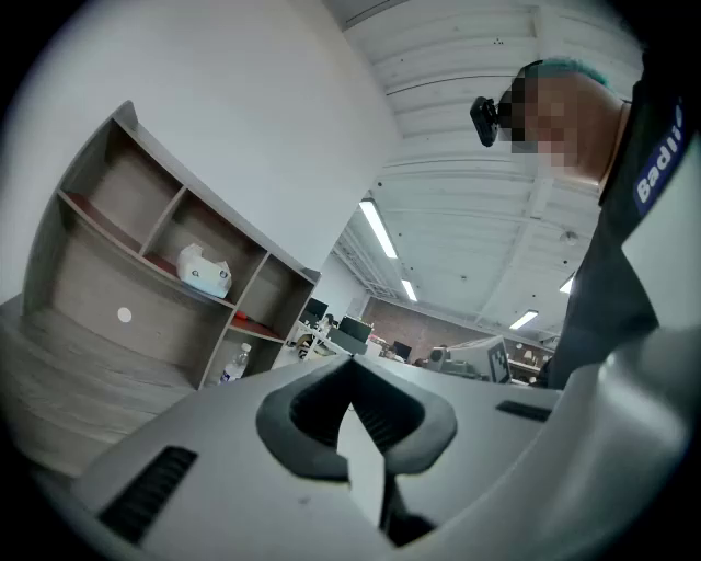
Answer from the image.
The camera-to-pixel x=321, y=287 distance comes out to 4.7 m.
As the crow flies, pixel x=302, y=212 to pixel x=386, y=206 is 2.0 m.
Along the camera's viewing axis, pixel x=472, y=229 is 2.0 m out.
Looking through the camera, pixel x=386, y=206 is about 2.4 m away.
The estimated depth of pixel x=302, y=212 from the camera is 0.7 m.
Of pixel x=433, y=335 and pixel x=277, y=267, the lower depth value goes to pixel x=277, y=267.
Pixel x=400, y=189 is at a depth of 2.0 m.
